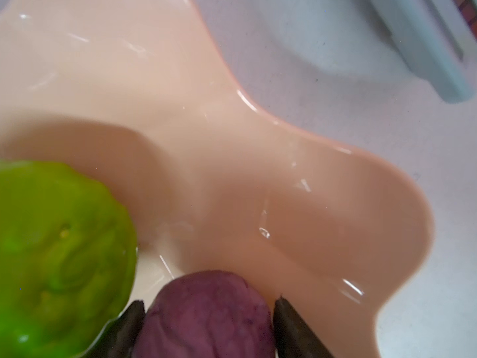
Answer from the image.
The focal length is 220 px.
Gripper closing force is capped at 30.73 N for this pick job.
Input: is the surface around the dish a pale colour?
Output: Yes, it's pale
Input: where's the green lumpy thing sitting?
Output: It's in the peach-coloured dish with the wavy rim.
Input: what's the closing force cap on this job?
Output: The gripper closing force is capped at 30.73 N.
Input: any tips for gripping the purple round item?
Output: Grip gently, lift straight up
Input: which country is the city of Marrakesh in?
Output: Morocco
